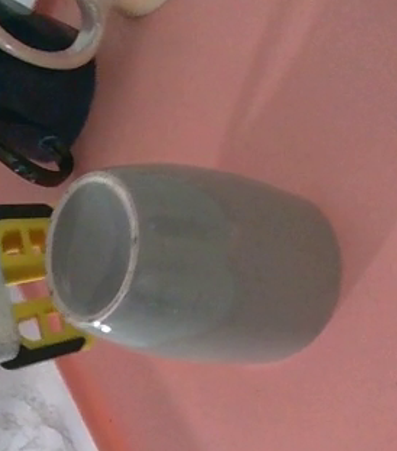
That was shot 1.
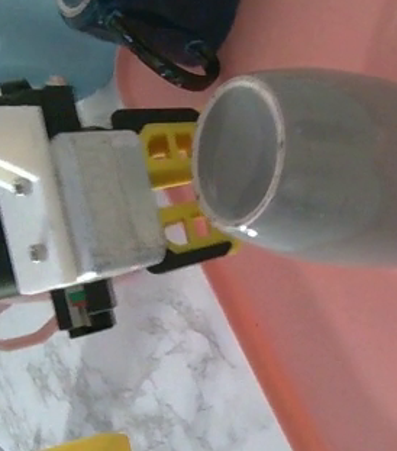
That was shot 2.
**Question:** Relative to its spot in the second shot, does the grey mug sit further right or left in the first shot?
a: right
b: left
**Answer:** b

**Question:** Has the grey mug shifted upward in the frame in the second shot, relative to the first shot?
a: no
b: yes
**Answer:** b

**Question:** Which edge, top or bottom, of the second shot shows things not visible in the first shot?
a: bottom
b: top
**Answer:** a

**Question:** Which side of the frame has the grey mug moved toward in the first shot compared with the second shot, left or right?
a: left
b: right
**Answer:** a

